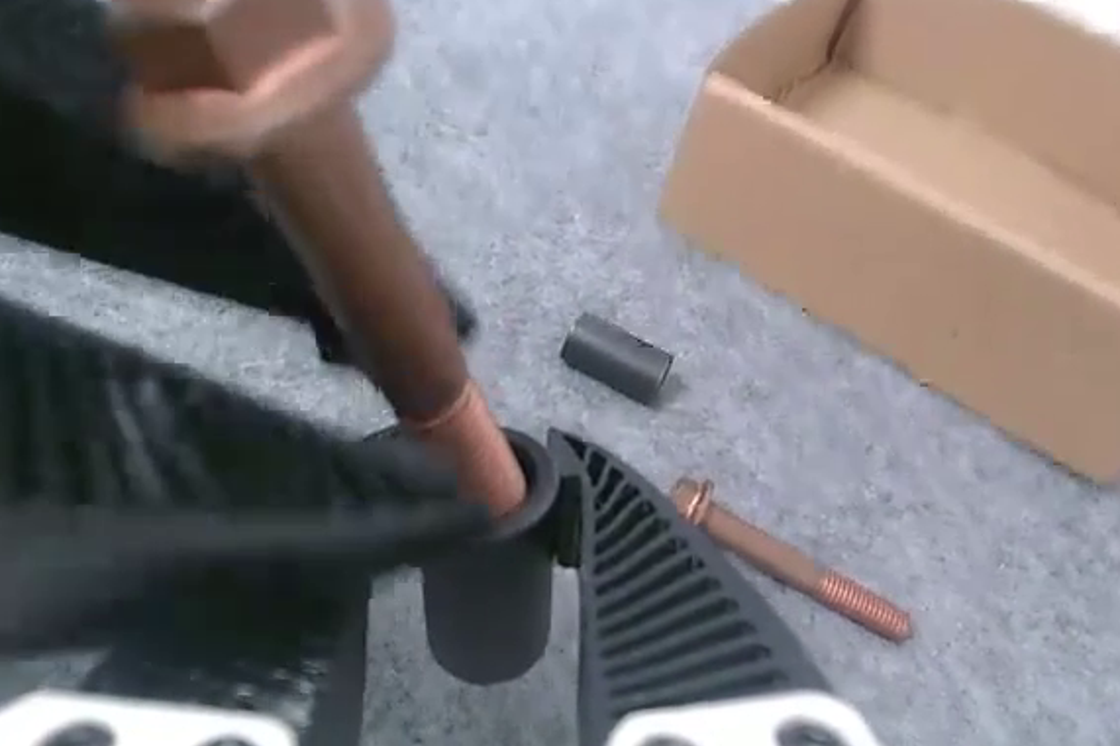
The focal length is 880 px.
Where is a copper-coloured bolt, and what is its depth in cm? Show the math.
Position in the image: (775, 558)
Endpoints: (674, 487), (903, 638)
Span in the image = √((903 - 674)² + (638 - 487)²) = 274 px
True span ≈ 7.5 cm
Distance = focal length × true span / span in the image = 880 × 7.5 / 274 = 24.1 cm
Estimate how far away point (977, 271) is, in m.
0.286
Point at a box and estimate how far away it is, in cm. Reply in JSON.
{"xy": [915, 148], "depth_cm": 42.5}
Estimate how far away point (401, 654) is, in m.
0.228
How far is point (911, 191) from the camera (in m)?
0.286
